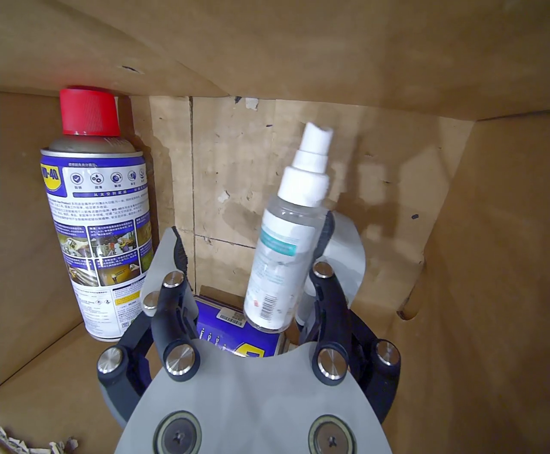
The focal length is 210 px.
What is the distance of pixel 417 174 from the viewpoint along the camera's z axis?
121 millimetres

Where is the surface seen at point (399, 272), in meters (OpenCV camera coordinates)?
(0.104, 0.036, 0.148)

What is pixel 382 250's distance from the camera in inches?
5.72

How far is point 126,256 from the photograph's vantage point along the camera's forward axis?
16.3cm

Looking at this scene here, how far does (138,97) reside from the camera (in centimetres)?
15.8

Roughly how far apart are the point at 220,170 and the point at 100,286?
0.127m

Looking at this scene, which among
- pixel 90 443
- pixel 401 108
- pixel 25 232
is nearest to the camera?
pixel 401 108

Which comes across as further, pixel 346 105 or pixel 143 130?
pixel 143 130

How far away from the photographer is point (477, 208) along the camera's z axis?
95 millimetres

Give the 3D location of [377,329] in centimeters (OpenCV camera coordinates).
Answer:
(10.1, 8.9, 17.0)

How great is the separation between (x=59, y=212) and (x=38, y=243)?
62mm

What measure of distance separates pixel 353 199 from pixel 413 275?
74 mm

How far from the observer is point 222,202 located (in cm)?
17.0

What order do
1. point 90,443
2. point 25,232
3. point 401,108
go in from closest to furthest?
point 401,108 < point 90,443 < point 25,232

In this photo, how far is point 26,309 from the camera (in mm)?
167

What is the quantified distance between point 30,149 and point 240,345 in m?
0.222

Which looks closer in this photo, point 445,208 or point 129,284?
point 445,208

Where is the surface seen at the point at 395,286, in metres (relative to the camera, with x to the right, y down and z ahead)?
(0.105, 0.048, 0.152)

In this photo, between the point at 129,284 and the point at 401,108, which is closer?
the point at 401,108

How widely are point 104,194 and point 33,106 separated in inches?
3.72

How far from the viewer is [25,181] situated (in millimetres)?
153

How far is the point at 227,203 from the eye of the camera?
0.169 meters

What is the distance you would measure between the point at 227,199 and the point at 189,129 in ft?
0.195
